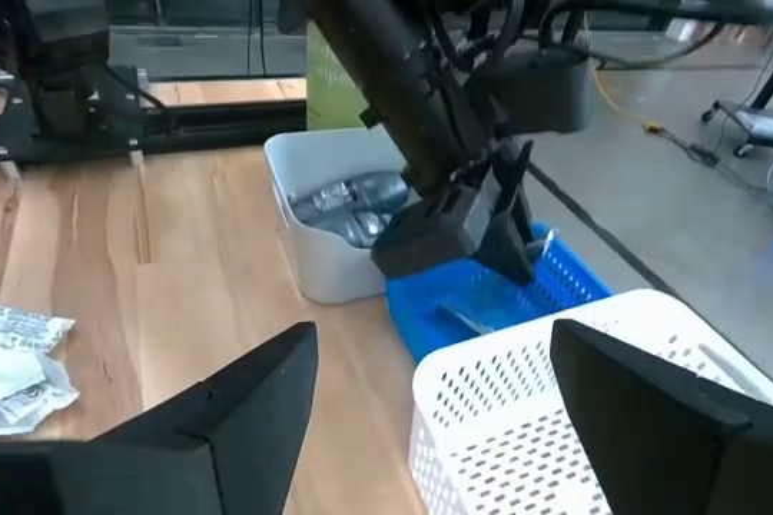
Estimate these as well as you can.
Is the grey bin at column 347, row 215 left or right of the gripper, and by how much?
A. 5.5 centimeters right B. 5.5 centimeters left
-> B.
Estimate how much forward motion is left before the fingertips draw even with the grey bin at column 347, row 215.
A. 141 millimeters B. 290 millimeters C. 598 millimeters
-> B.
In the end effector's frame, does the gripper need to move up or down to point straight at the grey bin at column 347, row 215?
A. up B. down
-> B.
